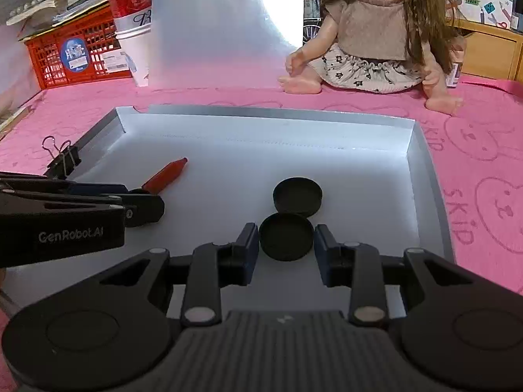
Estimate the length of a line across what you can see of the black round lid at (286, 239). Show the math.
Real size ≈ 2.7 cm
Edges: (286, 213), (286, 260)
Size in pixels = 260 - 213 = 47 px
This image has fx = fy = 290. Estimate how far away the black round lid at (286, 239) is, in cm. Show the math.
Depth = focal length × real size / size in pixels = 290 × 2.7 / 47 = 16.7 cm
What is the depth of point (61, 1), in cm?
36.5
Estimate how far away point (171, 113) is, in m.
0.264
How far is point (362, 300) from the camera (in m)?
0.062
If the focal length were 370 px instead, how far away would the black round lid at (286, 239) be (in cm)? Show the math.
Depth = focal length × real size / size in pixels = 370 × 2.7 / 47 = 21.3 cm
